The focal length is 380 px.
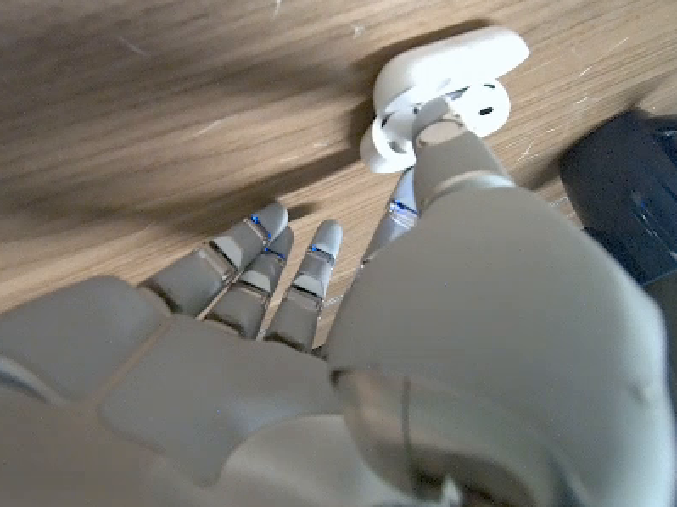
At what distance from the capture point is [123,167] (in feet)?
0.401

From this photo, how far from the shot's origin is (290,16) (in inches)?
4.07

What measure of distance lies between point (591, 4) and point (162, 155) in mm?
170

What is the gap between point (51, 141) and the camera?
0.339 feet

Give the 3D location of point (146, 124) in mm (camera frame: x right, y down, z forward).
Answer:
(-60, -37, 113)

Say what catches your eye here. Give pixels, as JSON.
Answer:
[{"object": "small white AirPod", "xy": [389, 139]}, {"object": "mug", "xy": [667, 192]}, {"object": "case", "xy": [455, 58]}]

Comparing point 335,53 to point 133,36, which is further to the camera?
point 335,53

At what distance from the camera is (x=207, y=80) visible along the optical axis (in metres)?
0.109

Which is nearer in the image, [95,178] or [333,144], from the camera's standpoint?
[95,178]

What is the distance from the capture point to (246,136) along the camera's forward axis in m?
0.135

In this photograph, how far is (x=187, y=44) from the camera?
98 mm

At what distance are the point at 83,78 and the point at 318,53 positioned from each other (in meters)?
0.067

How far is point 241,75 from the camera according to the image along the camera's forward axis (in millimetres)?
112

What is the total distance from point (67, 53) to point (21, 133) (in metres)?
0.029

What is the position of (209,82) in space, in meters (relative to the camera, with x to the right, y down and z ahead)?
(-0.039, -0.048, 0.110)

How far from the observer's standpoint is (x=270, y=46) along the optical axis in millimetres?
109

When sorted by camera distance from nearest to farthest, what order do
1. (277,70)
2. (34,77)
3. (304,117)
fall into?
(34,77) → (277,70) → (304,117)
